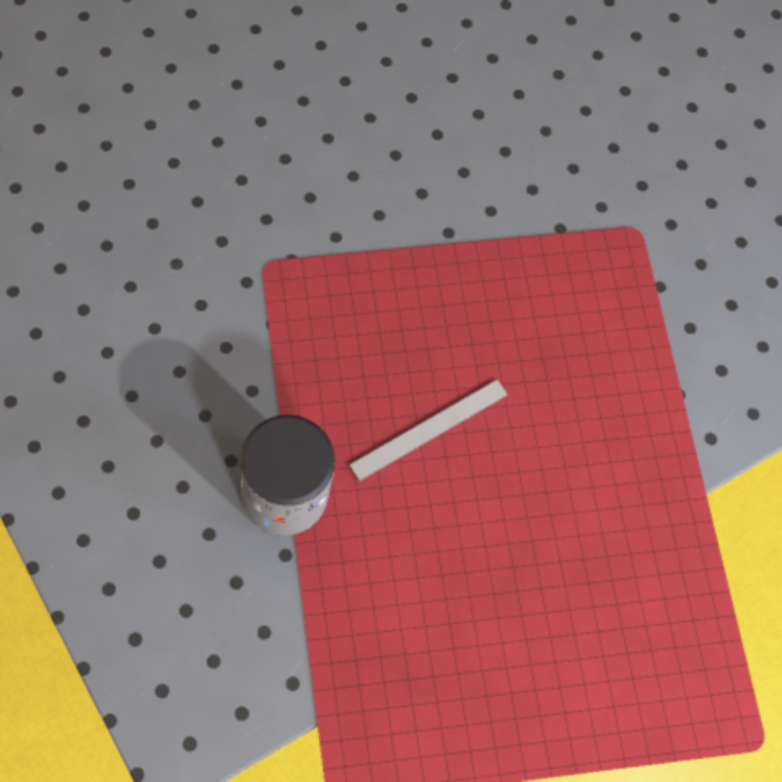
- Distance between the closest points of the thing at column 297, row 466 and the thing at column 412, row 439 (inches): 1
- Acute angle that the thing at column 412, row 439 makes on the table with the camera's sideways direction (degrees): 33
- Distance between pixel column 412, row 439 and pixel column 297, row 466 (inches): 6
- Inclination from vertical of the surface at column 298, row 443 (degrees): 90
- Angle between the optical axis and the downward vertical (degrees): 21
